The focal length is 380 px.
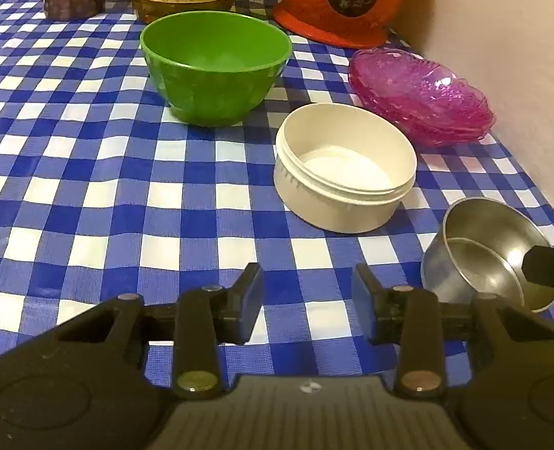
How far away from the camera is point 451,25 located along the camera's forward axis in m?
0.503

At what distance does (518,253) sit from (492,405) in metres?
0.287

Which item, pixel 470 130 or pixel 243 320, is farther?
pixel 470 130

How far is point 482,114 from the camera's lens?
381mm

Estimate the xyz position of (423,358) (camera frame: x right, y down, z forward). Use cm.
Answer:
(2.8, 2.7, 6.8)

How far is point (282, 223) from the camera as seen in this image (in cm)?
29.3

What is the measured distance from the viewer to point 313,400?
59mm

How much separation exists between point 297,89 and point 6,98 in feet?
1.132

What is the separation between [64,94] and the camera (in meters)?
0.353

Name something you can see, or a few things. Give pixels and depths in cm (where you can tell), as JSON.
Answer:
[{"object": "green bowl", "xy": [216, 65]}, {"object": "white round bowl", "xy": [345, 167], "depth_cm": 34.7}]

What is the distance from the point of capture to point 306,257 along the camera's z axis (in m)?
0.276

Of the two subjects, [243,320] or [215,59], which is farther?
[215,59]

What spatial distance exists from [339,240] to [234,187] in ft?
0.311

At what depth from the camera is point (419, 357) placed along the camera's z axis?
0.068 meters

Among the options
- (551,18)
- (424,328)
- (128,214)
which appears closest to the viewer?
(424,328)

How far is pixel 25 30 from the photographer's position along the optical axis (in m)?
0.433

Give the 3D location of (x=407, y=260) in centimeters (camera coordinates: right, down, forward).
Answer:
(10.2, 2.9, 28.8)

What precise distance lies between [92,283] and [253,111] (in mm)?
240
